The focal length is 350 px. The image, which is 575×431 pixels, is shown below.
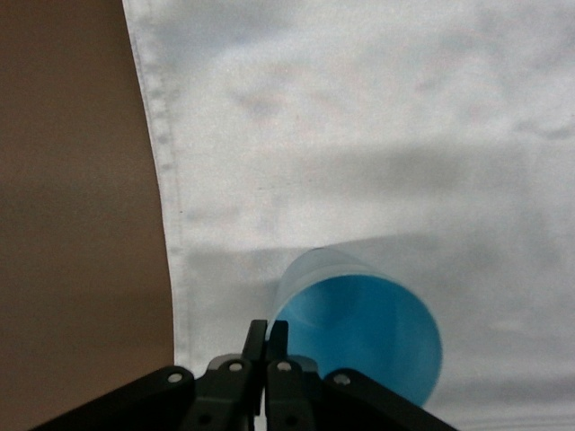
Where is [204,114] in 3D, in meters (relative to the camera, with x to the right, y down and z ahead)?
(-0.052, -0.063, 0.209)

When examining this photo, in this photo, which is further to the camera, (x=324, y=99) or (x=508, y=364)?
(x=508, y=364)

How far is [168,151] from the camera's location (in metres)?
0.21

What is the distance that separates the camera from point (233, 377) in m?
0.11

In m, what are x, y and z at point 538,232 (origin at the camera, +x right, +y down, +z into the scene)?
(0.164, 0.008, 0.228)

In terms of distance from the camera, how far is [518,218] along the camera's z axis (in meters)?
0.23

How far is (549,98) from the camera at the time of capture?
218mm

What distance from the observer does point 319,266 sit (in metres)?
0.18

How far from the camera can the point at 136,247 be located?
22.2cm

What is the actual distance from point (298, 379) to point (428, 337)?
7.9cm

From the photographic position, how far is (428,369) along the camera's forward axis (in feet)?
0.51

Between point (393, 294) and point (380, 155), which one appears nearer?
point (393, 294)

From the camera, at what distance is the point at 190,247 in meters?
0.22

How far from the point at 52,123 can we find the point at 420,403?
10.00 inches

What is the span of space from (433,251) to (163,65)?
7.92 inches

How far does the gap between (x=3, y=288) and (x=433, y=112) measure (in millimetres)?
296
